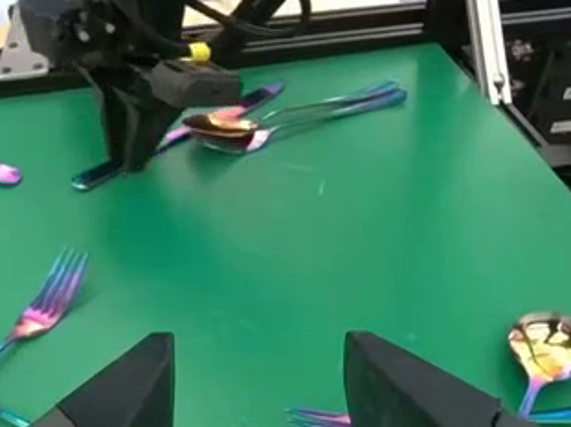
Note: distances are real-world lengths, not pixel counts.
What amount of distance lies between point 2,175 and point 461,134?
379mm

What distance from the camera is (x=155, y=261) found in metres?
0.405

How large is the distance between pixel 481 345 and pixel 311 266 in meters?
0.115

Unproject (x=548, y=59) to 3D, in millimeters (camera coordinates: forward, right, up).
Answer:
(667, 271, 159)

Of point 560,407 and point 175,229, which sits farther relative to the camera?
point 175,229

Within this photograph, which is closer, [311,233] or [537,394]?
[537,394]

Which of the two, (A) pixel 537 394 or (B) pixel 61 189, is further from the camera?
(B) pixel 61 189

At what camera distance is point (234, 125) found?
50.6 cm

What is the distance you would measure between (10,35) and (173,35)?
0.309 m

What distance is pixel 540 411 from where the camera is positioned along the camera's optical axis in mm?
324

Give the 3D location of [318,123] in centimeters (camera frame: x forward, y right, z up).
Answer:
(52.9, 2.7, 7.7)

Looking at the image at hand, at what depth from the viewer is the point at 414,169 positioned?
18.99 inches

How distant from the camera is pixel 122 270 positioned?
0.397 meters

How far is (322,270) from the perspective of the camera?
0.400 meters

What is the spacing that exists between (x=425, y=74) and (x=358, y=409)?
531 millimetres

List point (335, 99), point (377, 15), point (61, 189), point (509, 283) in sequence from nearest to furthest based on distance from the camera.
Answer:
1. point (509, 283)
2. point (61, 189)
3. point (335, 99)
4. point (377, 15)

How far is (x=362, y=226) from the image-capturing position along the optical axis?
17.04 inches

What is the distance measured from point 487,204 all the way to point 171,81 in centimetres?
24.3

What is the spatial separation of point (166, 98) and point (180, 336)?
14.8 centimetres

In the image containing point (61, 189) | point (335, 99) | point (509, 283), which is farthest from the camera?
point (335, 99)

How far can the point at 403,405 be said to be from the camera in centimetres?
8.2

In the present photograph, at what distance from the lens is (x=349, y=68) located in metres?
0.598

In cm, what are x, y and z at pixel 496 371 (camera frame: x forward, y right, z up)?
(34.4, 11.8, -9.0)
